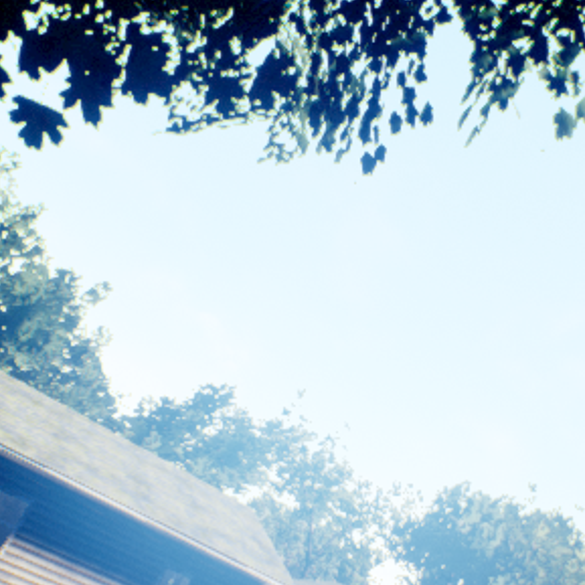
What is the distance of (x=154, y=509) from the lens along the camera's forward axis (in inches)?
721

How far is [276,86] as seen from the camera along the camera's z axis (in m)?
10.4

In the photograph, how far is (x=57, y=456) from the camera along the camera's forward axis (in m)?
17.9

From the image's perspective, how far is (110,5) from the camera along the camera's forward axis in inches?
376

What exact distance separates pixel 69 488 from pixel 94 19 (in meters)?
12.8

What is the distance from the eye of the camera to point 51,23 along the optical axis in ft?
49.8

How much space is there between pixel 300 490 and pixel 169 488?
148 ft

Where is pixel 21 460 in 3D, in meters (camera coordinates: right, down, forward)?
(-7.09, 4.65, 17.77)

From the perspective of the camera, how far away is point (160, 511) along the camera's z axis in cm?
1846

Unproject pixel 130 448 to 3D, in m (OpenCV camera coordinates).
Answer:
(-5.57, 5.69, 23.12)

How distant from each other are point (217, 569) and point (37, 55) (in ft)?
49.2

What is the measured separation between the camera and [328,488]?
2432 inches

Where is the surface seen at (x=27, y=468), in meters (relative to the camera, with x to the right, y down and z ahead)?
(-6.95, 4.87, 17.77)

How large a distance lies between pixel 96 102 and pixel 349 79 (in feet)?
11.4

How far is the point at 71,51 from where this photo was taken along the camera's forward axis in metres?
9.60

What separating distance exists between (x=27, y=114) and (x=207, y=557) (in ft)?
45.9

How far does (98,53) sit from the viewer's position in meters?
9.65
